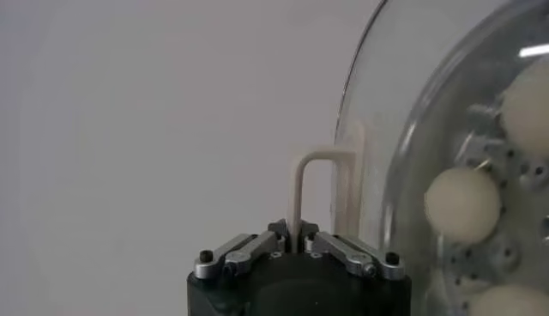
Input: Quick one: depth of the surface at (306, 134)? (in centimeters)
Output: 50.8 cm
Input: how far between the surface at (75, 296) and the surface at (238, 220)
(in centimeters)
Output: 35.4 cm
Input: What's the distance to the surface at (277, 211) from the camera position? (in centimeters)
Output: 52.7 cm
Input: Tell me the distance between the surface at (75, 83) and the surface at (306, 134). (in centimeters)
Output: 41.4 cm
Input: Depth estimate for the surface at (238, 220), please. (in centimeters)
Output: 53.2 cm
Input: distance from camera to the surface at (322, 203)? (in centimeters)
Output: 53.0 cm
